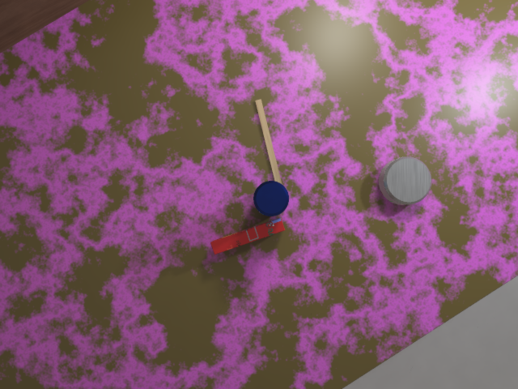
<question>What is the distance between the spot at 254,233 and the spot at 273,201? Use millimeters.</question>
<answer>104 mm</answer>
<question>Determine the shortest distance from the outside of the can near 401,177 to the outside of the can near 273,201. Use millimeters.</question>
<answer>178 mm</answer>
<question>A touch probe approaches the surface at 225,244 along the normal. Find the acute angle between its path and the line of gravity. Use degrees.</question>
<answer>0°</answer>
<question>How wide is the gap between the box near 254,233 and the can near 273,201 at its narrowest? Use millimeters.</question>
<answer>8 mm</answer>
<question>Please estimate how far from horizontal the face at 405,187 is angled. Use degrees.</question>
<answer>0°</answer>
